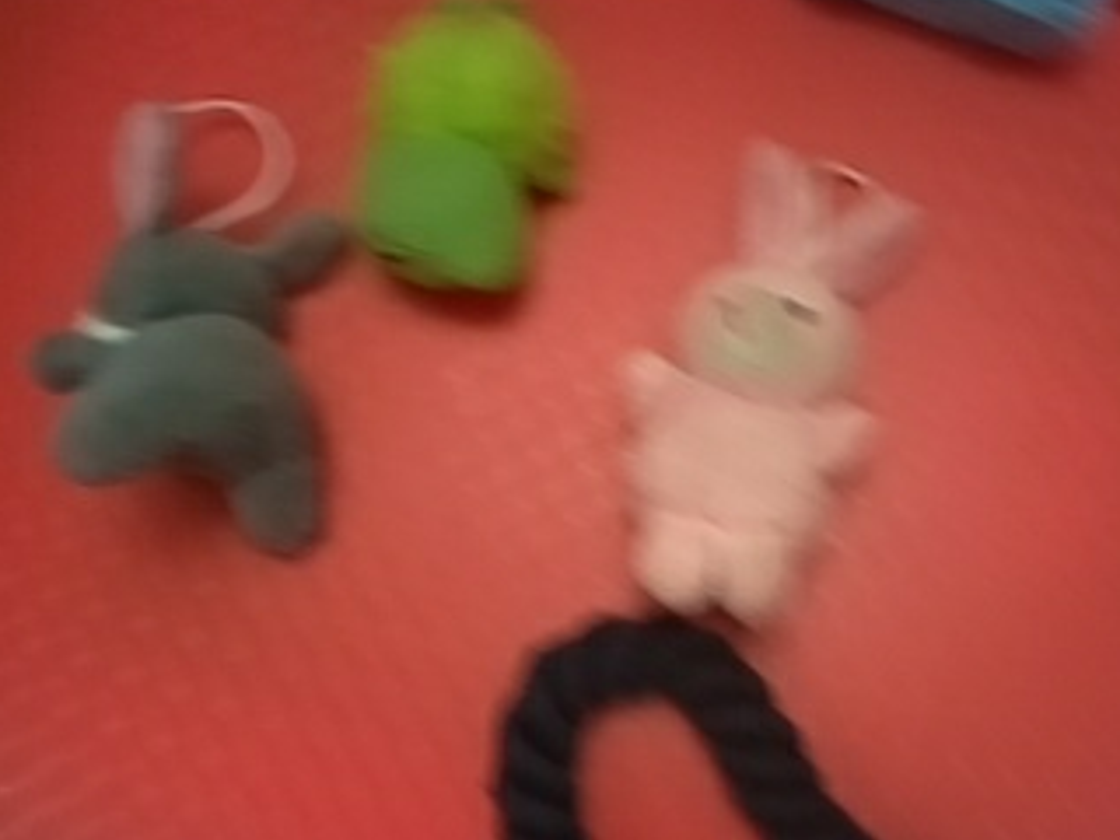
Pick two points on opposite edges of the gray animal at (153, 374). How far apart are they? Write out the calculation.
Actual span ≈ 5.2 cm
Edges: (32, 364), (304, 387)
Span in pixels = sqrt((304 - 32)^2 + (387 - 364)^2) = 273 px
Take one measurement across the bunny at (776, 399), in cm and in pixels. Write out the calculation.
Actual span ≈ 4.5 cm
Edges: (679, 343), (867, 451)
Span in pixels = sqrt((867 - 679)^2 + (451 - 343)^2) = 217 px
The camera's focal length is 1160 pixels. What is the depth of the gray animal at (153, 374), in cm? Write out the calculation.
Depth = focal length * actual span / span in pixels = 1160 * 5.2 / 273 = 22.1 cm
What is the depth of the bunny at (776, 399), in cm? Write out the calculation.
Depth = focal length * actual span / span in pixels = 1160 * 4.5 / 217 = 24.1 cm
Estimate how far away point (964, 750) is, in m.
0.255
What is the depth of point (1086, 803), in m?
0.254
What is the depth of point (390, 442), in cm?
26.2
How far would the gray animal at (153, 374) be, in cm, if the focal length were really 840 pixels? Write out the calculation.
Depth = focal length * actual span / span in pixels = 840 * 5.2 / 273 = 16.0 cm
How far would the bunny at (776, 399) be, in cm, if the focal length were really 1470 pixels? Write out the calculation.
Depth = focal length * actual span / span in pixels = 1470 * 4.5 / 217 = 30.5 cm
